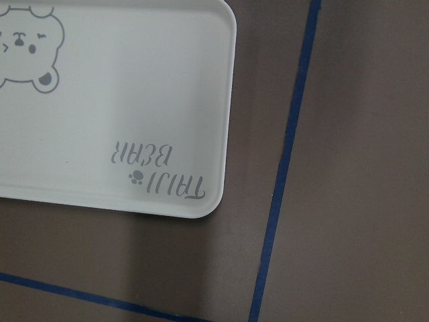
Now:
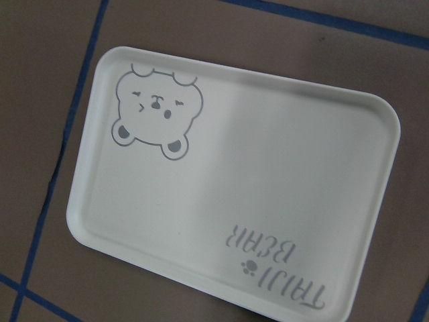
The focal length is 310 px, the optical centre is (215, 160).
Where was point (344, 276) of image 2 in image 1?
[216, 163]
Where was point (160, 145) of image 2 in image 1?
[31, 81]
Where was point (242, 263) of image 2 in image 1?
[129, 175]
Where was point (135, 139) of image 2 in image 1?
[5, 80]
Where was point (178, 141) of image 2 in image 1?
[48, 74]
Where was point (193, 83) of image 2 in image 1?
[51, 13]
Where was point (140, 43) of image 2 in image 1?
out of view
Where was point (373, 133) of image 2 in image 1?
[217, 32]
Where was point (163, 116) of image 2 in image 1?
[28, 52]
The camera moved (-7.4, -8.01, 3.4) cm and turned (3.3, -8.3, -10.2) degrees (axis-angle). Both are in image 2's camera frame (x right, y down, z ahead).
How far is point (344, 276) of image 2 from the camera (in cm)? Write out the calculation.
Same point in image 1: (216, 163)
Lens distortion: small
With the camera's turn undone = (216, 163) rotated by (-3.3, 8.3, 10.2) degrees = (259, 185)
Disparity in y = 185 − 276 = -91 px
Pixels from centre = 185 − 160 = 25 px
Depth = (focal length × move down − pixels from centre × move ahead) ÷ disparity = (310 × (-8.01) − 25 × 3.4) ÷ (-91) = (-2483.1 − 85) ÷ (-91) = -2568.1 ÷ (-91) = 28.2 cm
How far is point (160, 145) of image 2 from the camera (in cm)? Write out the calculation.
Same point in image 1: (31, 81)
Lens distortion: small
With the camera's turn undone = (31, 81) rotated by (-3.3, 8.3, 10.2) degrees = (103, 79)
Disparity in y = 79 − 145 = -66 px
Pixels from centre = 79 − 160 = -81 px
Depth = (focal length × move down − pixels from centre × move ahead) ÷ disparity = (310 × (-8.01) − (-81) × 3.4) ÷ (-66) = (-2483.1 − (-275.4)) ÷ (-66) = -2207.7 ÷ (-66) = 33.4 cm
